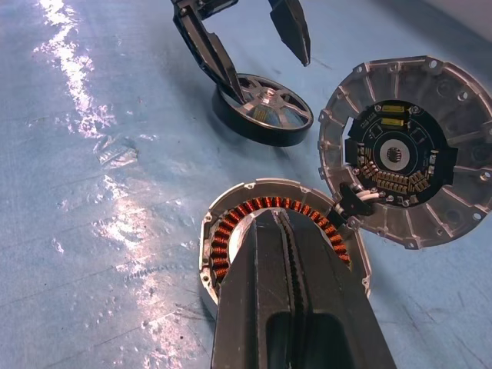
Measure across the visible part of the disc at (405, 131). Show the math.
Actual size ~ 8.8 cm
Edges: (405, 58), (405, 246)
Size in pixels = 246 - 58 = 188 px
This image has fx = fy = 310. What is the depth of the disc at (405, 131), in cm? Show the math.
Depth = focal length * actual size / size in pixels = 310 * 8.8 / 188 = 14.5 cm
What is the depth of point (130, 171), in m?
0.213
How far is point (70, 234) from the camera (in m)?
0.181
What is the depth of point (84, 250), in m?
0.177
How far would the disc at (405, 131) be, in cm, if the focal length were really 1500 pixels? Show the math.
Depth = focal length * actual size / size in pixels = 1500 * 8.8 / 188 = 70.2 cm
